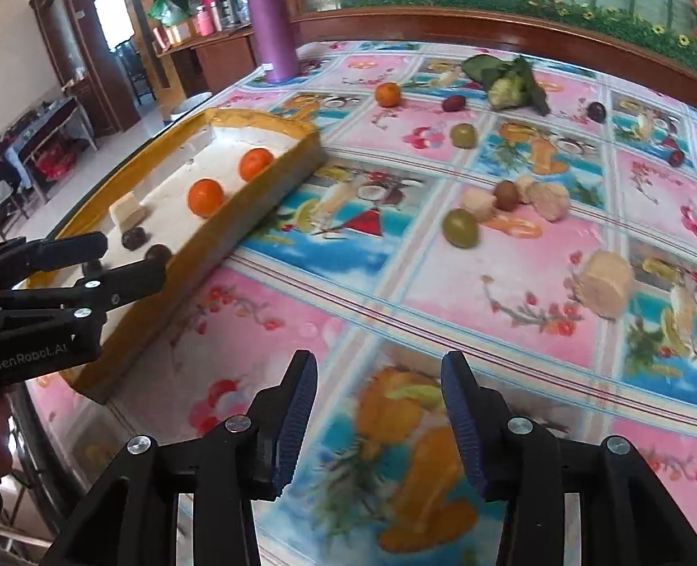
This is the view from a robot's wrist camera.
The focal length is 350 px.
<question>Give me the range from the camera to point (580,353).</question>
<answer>0.161 m.</answer>
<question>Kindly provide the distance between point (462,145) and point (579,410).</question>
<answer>0.245 m.</answer>
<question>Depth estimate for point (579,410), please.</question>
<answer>0.143 m.</answer>
